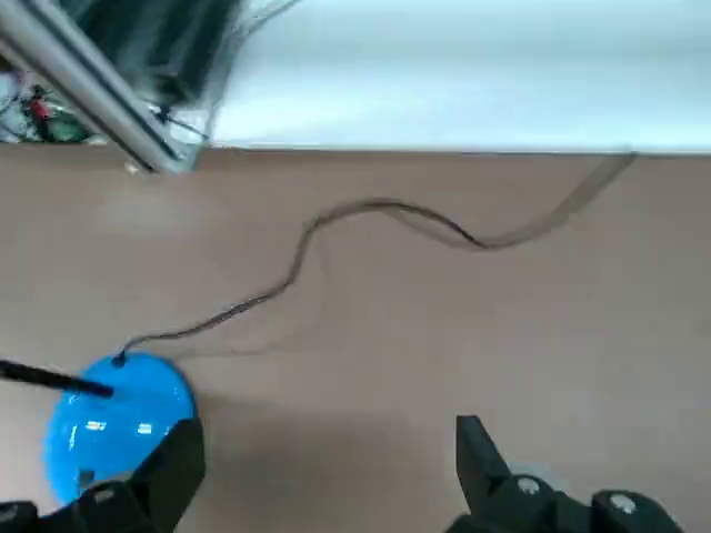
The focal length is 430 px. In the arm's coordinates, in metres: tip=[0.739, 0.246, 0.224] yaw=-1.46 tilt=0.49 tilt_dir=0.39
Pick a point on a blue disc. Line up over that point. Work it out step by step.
Blue disc: pixel (100, 438)
Going straight down, the gripper lands at: (385, 423)
Error right in the image ≈ -0.236 m
Error up in the image ≈ -0.011 m
Image right, in the arm's axes = (cos(yaw), sin(yaw)) = (cos(-1.46), sin(-1.46)) = (0.111, -0.994)
Image up, in the arm's axes = (-sin(yaw), cos(yaw)) = (0.994, 0.111)
Move = error right * image right + error up * image up = -0.236 * (0.111, -0.994) + (-0.011) * (0.994, 0.111) = (-0.037, 0.233) m
Target = tip + move = (0.739, 0.246) + (-0.037, 0.233) = (0.702, 0.479) m
Distance to move = sqrt((-0.037)^2 + 0.233^2) = 0.236 m
Already lined up (within 0.02 m)? 0.236 >= 0.02, so no
